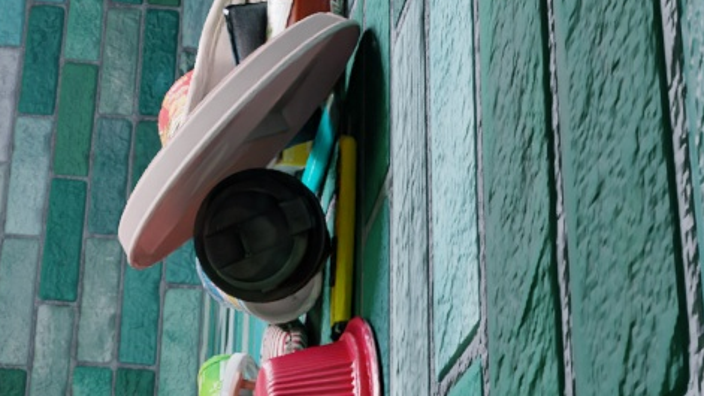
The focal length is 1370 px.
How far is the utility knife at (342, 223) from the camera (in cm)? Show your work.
Edges: (350, 136), (339, 333)
Real size across the view ~ 13.4 cm
Size in pixels = sqrt((350 - 339)**2 + (333 - 136)**2) = 197 px
Depth = focal length * real size / size in pixels = 1370 * 13.4 / 197 = 93.2 cm
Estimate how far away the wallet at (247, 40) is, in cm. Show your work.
Edges: (232, 3), (311, 140)
Real size across the view ~ 12.7 cm
Size in pixels = sqrt((311 - 232)**2 + (140 - 3)**2) = 158 px
Depth = focal length * real size / size in pixels = 1370 * 12.7 / 158 = 110.1 cm
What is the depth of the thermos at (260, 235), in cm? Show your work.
Edges: (192, 235), (328, 235)
Real size across the view ~ 9.7 cm
Size in pixels = 328 - 192 = 136 px
Depth = focal length * real size / size in pixels = 1370 * 9.7 / 136 = 97.7 cm
